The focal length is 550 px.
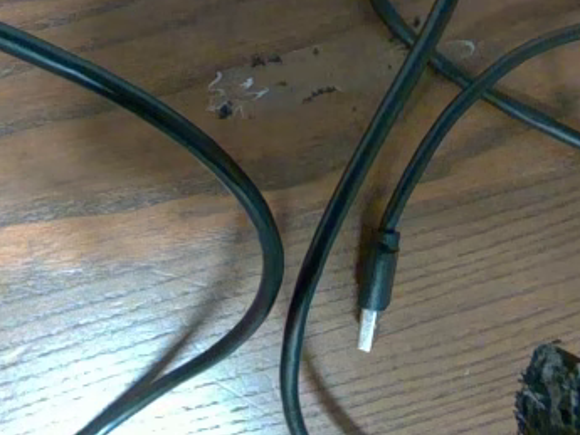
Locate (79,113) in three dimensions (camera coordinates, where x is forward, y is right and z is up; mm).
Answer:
(154, -62, 31)

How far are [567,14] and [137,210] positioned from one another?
0.477 ft

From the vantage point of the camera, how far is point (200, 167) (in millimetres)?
161

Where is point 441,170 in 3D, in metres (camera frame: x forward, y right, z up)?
(0.172, 0.046, 0.015)

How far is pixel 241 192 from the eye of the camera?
159mm

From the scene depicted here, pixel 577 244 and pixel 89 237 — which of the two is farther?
pixel 577 244

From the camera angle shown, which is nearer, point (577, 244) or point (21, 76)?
point (21, 76)

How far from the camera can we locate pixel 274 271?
162 mm

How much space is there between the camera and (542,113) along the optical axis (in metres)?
0.173

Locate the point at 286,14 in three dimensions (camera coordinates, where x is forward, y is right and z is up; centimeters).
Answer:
(16.1, -0.1, 6.1)

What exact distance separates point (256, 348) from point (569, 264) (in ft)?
0.335

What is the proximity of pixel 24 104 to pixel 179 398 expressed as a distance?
99mm

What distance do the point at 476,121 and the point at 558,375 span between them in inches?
4.08

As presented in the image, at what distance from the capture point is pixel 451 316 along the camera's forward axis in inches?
6.92

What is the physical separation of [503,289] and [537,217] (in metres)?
0.025

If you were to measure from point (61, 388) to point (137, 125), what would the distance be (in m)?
0.082

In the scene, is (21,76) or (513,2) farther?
(513,2)

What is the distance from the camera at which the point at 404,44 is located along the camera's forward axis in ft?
0.548

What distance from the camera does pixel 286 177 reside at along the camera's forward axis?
0.541ft

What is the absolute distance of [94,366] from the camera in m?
0.160

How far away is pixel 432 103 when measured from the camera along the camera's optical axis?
0.170m
